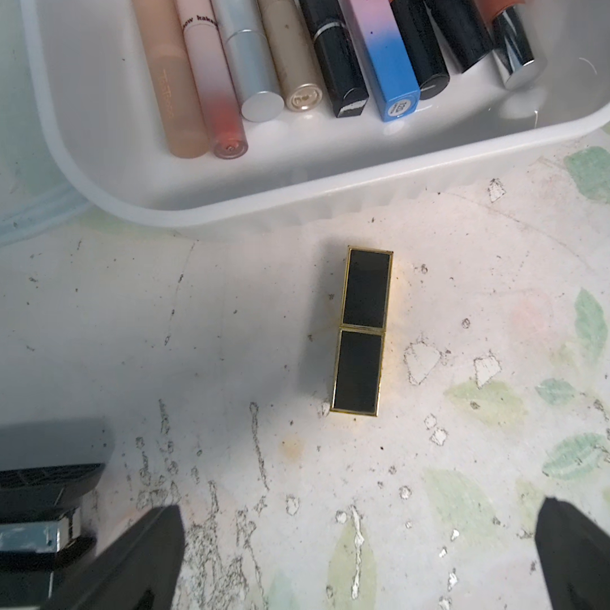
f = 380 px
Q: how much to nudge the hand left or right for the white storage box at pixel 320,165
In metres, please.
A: Left: 0.021 m.
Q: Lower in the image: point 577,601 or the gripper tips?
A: Point 577,601.
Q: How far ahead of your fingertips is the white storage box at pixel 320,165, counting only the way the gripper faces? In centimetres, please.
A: Roughly 15.5 cm.
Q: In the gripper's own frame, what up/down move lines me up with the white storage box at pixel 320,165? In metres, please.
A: Up: 0.052 m.
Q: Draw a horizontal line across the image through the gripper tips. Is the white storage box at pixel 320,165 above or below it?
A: Above.
